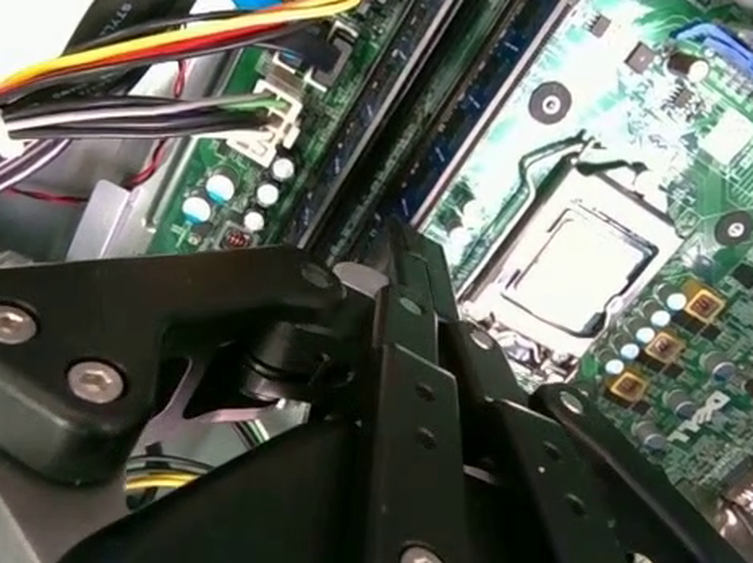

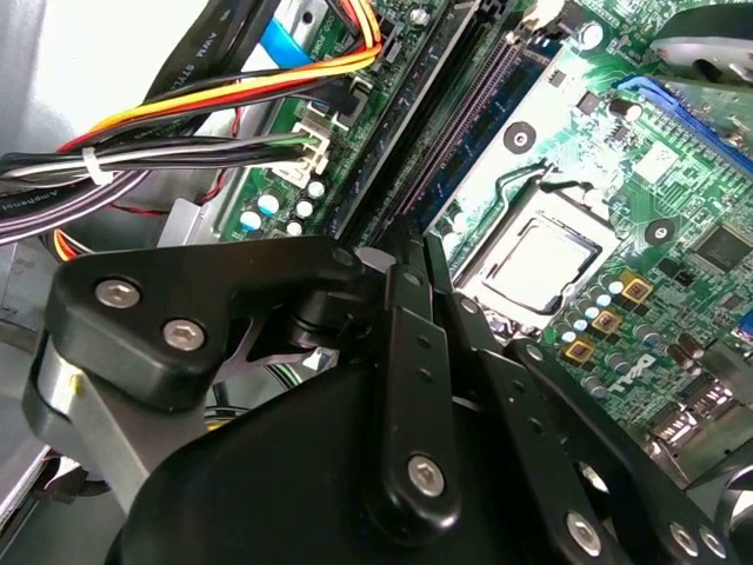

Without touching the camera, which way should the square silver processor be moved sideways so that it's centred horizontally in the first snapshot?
left
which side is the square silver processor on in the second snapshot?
right
